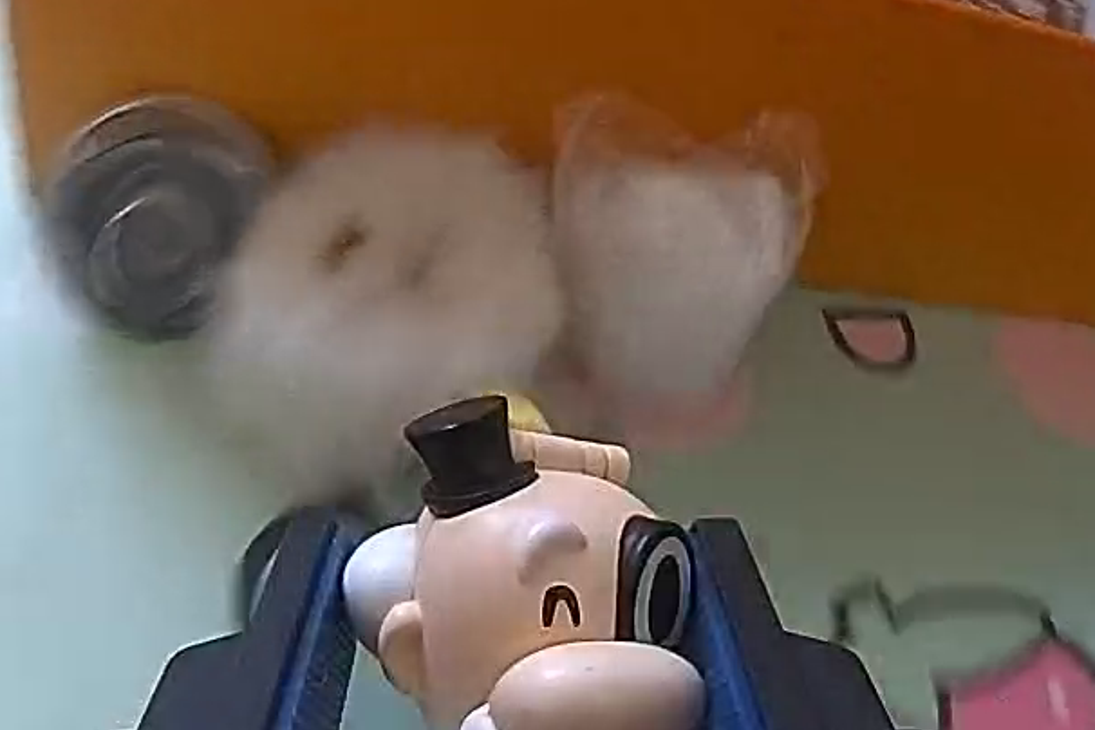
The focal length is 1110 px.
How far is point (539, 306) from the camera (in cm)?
14.9
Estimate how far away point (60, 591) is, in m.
0.135
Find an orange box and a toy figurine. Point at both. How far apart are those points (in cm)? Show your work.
Orange box: at (996, 165), depth ≈ 17.7 cm
Toy figurine: at (533, 606), depth ≈ 10.0 cm
Gap across the image ≈ 9.5 cm
Depth gap = 17.7 - 10.0 = 7.7 cm
Straight-line distance = √(gap across the image² + depth gap²) = √(9.5² + 7.7²) = 12.2 cm
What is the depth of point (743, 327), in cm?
15.8
